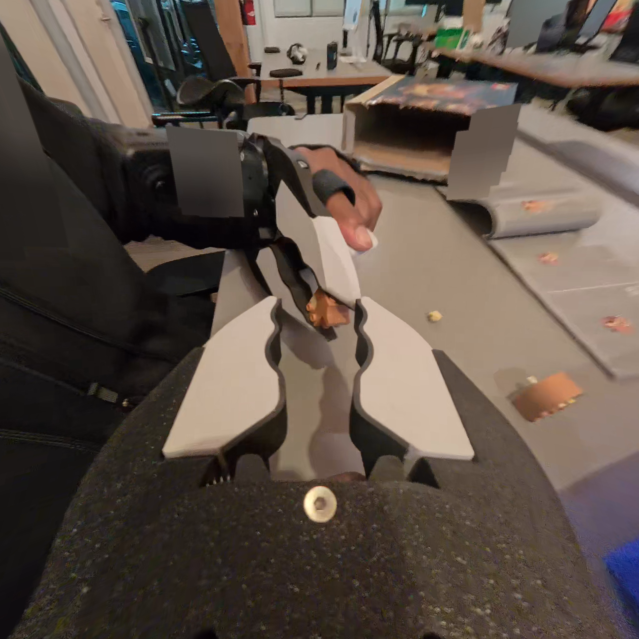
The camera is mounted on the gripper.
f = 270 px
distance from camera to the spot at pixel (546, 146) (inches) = 21.0
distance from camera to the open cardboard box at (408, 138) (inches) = 22.1
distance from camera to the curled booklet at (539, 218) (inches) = 12.2
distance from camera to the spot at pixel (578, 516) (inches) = 6.2
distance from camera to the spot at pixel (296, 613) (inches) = 1.5
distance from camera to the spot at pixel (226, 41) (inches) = 85.4
